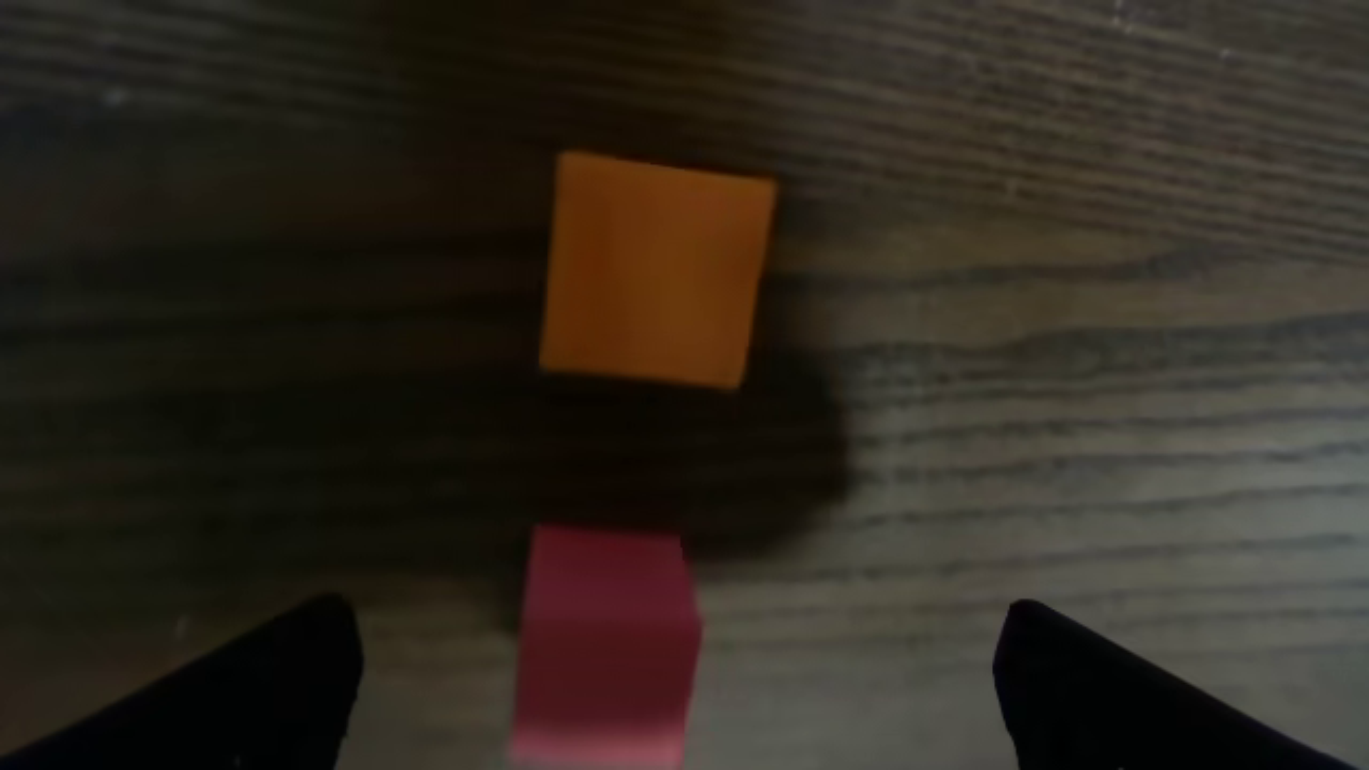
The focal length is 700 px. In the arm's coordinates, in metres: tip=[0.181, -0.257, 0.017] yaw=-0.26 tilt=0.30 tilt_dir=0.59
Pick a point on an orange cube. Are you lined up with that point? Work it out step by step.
Orange cube: at (651, 270)
Spot straight below the gripper: (671, 643)
Offset right in the picture ≈ -0.002 m
Offset up in the picture ≈ 0.052 m
Picture right, in the arm's axes = (cos(yaw), sin(yaw)) = (cos(-0.26), sin(-0.26)) = (0.966, -0.257)
Picture up, in the arm's axes = (-sin(yaw), cos(yaw)) = (0.257, 0.966)
Move = offset right * picture right + offset up * picture up = -0.002 * (0.966, -0.257) + 0.052 * (0.257, 0.966) = (0.011, 0.051) m
New position = tip + move = (0.181, -0.257) + (0.011, 0.051) = (0.192, -0.206) m
Distance to move = sqrt(0.011^2 + 0.051^2) = 0.052 m
Lined up (within 0.02 m)? 0.052 >= 0.02, so no
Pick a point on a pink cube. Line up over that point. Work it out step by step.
Pink cube: at (606, 640)
Spot straight below the gripper: (671, 643)
Offset right in the picture ≈ -0.009 m
Offset up in the picture ≈ 0.003 m
Picture right, in the arm's axes = (cos(yaw), sin(yaw)) = (cos(-0.26), sin(-0.26)) = (0.966, -0.257)
Picture up, in the arm's axes = (-sin(yaw), cos(yaw)) = (0.257, 0.966)
Move = offset right * picture right + offset up * picture up = -0.009 * (0.966, -0.257) + 0.003 * (0.257, 0.966) = (-0.008, 0.005) m
New position = tip + move = (0.181, -0.257) + (-0.008, 0.005) = (0.173, -0.252) m
Distance to move = sqrt((-0.008)^2 + 0.005^2) = 0.009 m
Already lined up (within 0.02 m)? 0.009 < 0.02, so yes
